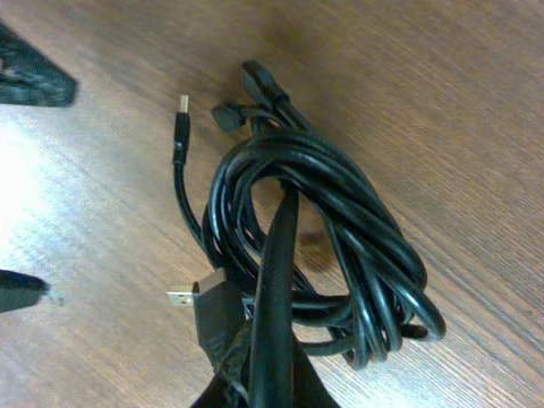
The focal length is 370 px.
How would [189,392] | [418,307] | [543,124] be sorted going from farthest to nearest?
[189,392] → [543,124] → [418,307]

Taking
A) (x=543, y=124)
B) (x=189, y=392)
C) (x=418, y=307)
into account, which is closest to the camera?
(x=418, y=307)

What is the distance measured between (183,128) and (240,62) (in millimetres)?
54

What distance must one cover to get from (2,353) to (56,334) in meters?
0.043

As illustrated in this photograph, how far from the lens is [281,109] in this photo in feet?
0.650

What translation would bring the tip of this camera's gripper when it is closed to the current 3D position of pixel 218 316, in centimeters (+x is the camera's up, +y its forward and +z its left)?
(-1.0, 5.3, 2.1)

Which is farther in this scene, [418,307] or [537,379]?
[537,379]

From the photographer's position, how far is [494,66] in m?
0.211

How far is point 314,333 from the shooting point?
22.6 centimetres

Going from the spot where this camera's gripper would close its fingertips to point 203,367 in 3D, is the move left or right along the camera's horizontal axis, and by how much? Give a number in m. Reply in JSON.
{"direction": "left", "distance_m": 0.044}

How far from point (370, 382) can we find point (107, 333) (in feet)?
0.564

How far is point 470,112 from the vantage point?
21.3 centimetres

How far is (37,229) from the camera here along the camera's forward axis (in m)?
0.246

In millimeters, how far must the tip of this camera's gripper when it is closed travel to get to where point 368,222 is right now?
62

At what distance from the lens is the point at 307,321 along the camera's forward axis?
16.7 centimetres

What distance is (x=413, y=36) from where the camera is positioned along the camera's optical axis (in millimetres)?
215

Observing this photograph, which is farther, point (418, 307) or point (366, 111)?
point (366, 111)

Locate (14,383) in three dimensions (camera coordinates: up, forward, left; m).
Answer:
(-0.125, 0.253, 0.179)

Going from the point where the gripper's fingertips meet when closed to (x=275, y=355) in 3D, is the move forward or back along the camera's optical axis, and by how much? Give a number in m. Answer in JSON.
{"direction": "back", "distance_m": 0.024}

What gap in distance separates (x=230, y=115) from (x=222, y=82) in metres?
0.026

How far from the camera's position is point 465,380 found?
0.714 ft

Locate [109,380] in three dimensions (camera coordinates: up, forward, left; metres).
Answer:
(-0.118, 0.244, 0.109)

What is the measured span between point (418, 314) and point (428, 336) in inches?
0.90

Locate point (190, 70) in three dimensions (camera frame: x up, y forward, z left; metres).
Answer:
(0.084, 0.230, 0.051)

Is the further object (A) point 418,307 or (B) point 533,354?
(B) point 533,354

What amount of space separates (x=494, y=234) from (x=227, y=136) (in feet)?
0.554

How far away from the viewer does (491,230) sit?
213mm
